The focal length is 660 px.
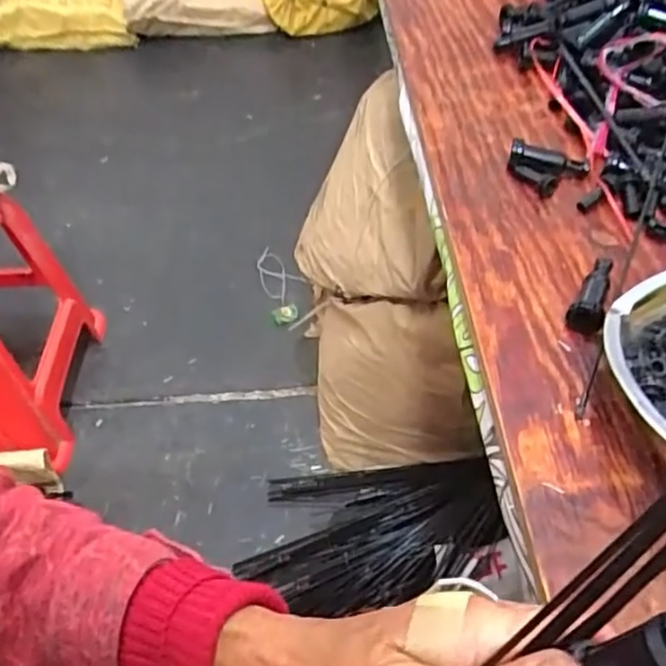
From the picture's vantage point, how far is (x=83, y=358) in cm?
146.1

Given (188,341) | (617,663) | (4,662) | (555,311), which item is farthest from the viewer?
(188,341)

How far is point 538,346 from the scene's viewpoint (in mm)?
460

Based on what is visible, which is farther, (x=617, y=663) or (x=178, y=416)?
(x=178, y=416)

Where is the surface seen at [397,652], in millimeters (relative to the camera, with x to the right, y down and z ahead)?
(21, 106, 218)

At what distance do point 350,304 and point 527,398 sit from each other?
683 mm

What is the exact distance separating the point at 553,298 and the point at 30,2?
101.39 inches

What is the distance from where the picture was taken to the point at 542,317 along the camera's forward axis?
478 mm

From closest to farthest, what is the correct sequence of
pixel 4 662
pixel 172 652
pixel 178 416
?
pixel 172 652, pixel 4 662, pixel 178 416

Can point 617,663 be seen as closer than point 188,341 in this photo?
Yes

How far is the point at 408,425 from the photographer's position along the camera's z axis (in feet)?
3.689

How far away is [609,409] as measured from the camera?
425 mm

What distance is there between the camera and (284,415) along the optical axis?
1356 mm

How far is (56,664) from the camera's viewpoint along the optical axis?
28.6cm

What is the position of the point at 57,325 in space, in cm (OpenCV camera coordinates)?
(-56.5, -1.6, 136.0)

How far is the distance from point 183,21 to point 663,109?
90.20 inches

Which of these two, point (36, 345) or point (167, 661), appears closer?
point (167, 661)

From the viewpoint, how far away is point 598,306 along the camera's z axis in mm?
453

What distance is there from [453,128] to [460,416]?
1.784 feet

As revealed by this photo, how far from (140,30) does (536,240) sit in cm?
246.2

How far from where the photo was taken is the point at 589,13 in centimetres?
71.6

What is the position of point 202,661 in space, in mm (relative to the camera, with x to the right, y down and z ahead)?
(-49, 122, 247)

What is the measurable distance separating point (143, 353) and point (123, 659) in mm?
1251
